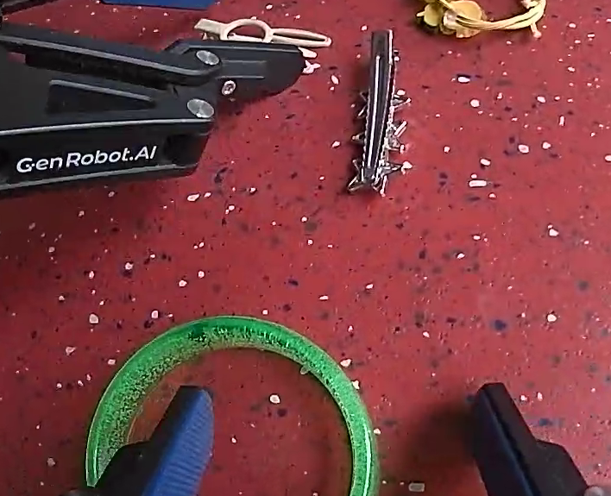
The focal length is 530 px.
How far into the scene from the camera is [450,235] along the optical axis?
146 mm

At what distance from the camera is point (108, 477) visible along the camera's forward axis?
8.4cm

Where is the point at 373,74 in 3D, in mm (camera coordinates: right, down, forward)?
(22, -57, 167)

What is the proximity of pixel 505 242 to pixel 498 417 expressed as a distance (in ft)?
0.20

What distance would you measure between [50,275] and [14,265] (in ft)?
0.07

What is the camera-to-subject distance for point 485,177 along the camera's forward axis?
5.99 inches

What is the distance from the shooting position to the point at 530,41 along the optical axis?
175 millimetres

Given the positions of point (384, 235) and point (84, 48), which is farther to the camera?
point (384, 235)

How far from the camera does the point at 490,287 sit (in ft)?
0.45

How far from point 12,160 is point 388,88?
0.376ft

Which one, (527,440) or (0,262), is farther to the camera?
(0,262)

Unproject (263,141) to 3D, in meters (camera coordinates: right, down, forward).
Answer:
(-0.014, -0.036, 0.176)

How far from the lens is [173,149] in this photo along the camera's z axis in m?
0.12

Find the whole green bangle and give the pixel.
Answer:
(236, 463)

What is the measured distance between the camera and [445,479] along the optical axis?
4.57 inches

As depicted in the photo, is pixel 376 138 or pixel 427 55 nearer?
pixel 376 138

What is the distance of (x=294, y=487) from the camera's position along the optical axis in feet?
0.40

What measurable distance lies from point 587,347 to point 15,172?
5.64 inches
